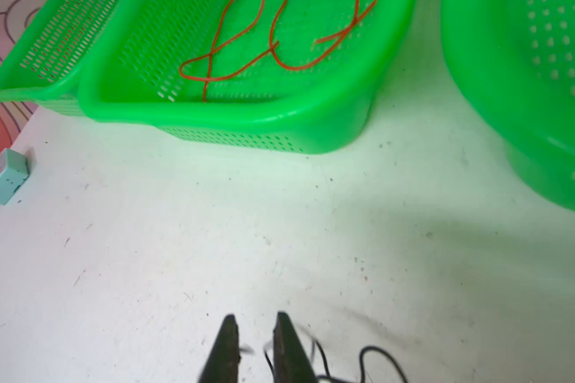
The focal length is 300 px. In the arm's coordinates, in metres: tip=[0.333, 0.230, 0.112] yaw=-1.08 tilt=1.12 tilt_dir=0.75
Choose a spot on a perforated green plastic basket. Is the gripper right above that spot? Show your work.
Perforated green plastic basket: at (225, 117)
Going straight down, the gripper lands at: (329, 345)
Offset right in the image ≈ -0.014 m
Offset up in the image ≈ 0.091 m
Image right, in the arm's axes = (cos(yaw), sin(yaw)) = (cos(-1.08), sin(-1.08)) = (0.471, -0.882)
Image up, in the arm's axes = (-sin(yaw), cos(yaw)) = (0.882, 0.471)
Move = offset right * image right + offset up * image up = -0.014 * (0.471, -0.882) + 0.091 * (0.882, 0.471) = (0.074, 0.055) m
New position = tip + move = (0.333, 0.230) + (0.074, 0.055) = (0.407, 0.285) m
Length of the move = sqrt(0.074^2 + 0.055^2) = 0.092 m
Lined up (within 0.02 m)? 0.092 >= 0.02, so no
